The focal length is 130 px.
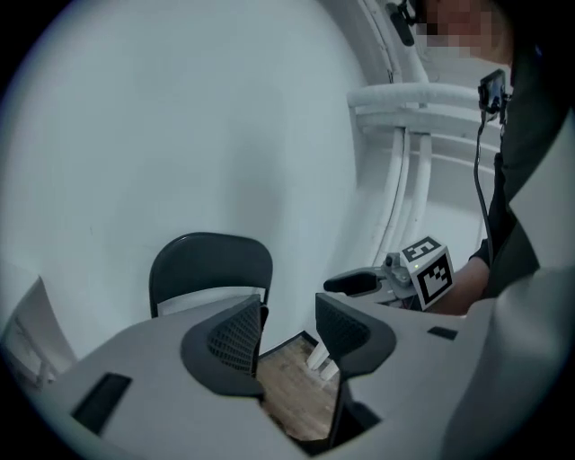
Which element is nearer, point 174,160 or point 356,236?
point 174,160

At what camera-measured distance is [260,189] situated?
1.559 ft

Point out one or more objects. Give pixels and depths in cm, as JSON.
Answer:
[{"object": "chair", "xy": [211, 270], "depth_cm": 41.6}]

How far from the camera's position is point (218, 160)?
34.6 centimetres

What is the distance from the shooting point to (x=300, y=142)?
1.759ft

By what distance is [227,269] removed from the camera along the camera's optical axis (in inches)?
18.03

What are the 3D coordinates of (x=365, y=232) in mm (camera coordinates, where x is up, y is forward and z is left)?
(-17, 1037, -646)

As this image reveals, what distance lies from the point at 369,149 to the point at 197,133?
1390mm

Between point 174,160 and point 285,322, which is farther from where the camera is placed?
point 285,322

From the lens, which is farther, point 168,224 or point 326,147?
point 326,147

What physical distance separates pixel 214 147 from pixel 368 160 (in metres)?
1.286

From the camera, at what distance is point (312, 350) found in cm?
102.7

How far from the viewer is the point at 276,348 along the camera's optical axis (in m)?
0.921

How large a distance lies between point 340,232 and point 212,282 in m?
0.973

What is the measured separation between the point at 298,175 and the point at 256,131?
0.263 m

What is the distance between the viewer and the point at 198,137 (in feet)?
0.933

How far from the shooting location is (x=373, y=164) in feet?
3.427

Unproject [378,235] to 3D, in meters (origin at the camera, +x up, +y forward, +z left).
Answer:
(-0.036, 0.770, -0.581)
